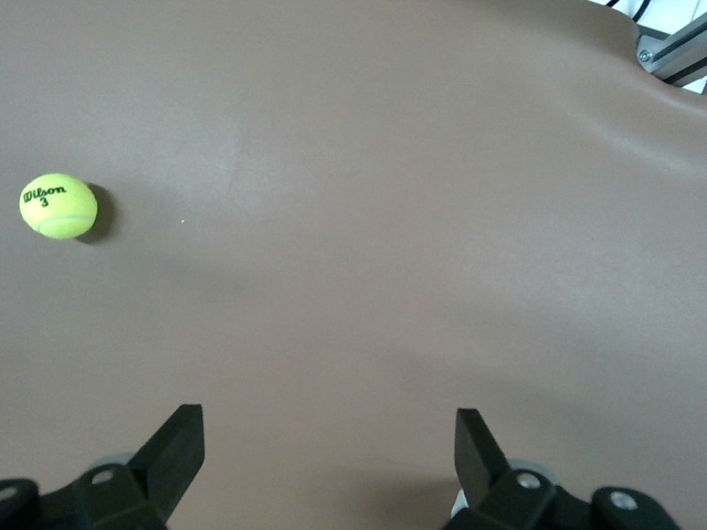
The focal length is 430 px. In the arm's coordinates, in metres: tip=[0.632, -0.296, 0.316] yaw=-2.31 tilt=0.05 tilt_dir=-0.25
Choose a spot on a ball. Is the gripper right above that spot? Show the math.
Ball: at (57, 204)
Going straight down, the gripper lands at: (355, 312)
Offset right in the picture ≈ -0.297 m
Offset up in the picture ≈ 0.123 m
Picture right, in the arm's axes = (cos(yaw), sin(yaw)) = (cos(-2.31), sin(-2.31)) = (-0.674, -0.739)
Picture up, in the arm's axes = (-sin(yaw), cos(yaw)) = (0.739, -0.674)
Move = offset right * picture right + offset up * picture up = -0.297 * (-0.674, -0.739) + 0.123 * (0.739, -0.674) = (0.291, 0.137) m
New position = tip + move = (0.632, -0.296) + (0.291, 0.137) = (0.923, -0.159) m
Distance to move = sqrt(0.291^2 + 0.137^2) = 0.322 m
Lined up (within 0.02 m)? 0.322 >= 0.02, so no
